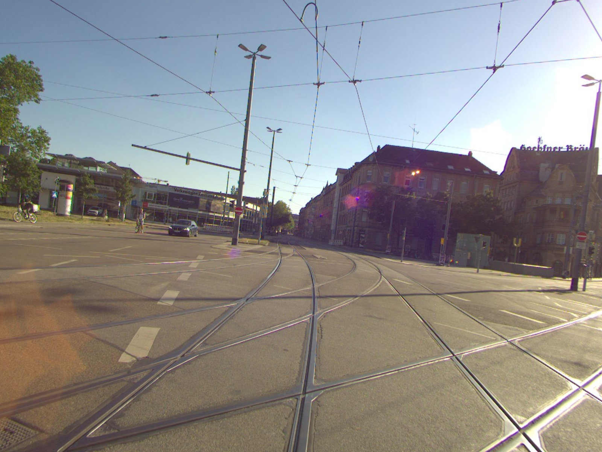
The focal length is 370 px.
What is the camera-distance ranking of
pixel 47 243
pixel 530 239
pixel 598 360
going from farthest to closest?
pixel 530 239 → pixel 47 243 → pixel 598 360

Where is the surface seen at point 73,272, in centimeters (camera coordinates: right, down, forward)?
(-502, 98, 788)

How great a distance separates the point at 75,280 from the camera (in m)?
7.14

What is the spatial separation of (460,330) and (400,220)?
2506 inches

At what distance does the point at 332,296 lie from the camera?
31.5ft

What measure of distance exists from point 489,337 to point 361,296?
12.0 ft

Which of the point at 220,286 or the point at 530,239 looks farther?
the point at 530,239

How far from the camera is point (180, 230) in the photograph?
30.4m

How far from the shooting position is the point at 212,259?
1507 cm

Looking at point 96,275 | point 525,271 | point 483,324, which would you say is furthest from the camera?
point 525,271

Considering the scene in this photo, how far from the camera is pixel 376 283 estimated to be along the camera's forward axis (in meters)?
14.6

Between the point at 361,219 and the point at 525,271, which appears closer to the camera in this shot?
the point at 525,271

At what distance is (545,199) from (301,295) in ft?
269

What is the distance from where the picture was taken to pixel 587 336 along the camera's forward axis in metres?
8.82

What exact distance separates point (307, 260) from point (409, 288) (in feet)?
29.4

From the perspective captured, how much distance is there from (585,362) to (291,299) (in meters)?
5.26

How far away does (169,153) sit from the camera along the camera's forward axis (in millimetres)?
26491

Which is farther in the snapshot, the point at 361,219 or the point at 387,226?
the point at 361,219

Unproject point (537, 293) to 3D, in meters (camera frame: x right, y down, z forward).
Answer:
(11.71, 3.23, 19.13)

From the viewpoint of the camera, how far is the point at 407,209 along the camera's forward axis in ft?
191

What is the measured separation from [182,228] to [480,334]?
26.9m

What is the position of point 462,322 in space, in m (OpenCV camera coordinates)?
(3.61, 2.08, 8.51)

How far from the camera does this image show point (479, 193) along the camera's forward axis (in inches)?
2414
